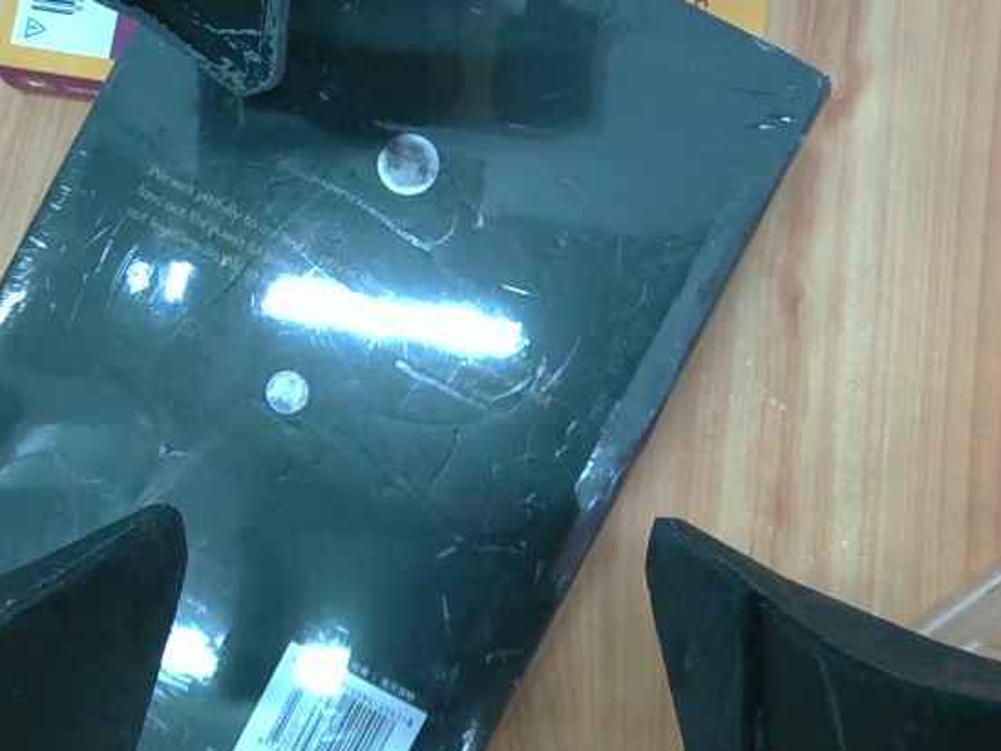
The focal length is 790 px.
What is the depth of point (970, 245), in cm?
20.7
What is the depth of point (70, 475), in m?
0.179
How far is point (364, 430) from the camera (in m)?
0.177
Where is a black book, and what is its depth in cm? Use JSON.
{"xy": [357, 296], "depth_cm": 17.8}
